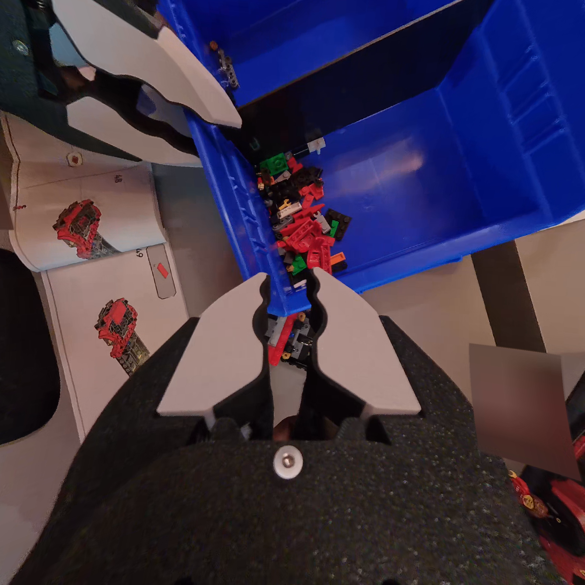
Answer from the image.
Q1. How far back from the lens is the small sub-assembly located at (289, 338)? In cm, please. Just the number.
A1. 23.4

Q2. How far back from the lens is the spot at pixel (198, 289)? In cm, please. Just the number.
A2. 24.4

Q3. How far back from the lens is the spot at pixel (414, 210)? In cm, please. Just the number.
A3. 23.0

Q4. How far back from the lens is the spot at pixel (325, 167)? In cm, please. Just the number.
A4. 23.5

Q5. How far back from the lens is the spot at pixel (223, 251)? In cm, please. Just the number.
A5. 24.6

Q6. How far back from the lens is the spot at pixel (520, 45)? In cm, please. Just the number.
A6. 15.4

